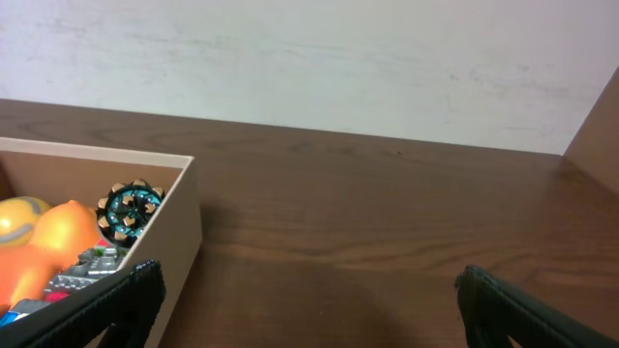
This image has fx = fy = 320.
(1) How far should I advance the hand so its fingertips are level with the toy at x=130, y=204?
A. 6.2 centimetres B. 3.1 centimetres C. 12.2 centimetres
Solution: C
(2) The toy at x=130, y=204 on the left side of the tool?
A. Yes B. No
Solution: A
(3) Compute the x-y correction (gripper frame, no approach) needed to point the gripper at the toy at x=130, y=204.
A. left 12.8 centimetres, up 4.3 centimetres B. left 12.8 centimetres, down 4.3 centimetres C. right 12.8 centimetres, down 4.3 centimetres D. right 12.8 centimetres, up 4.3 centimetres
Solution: B
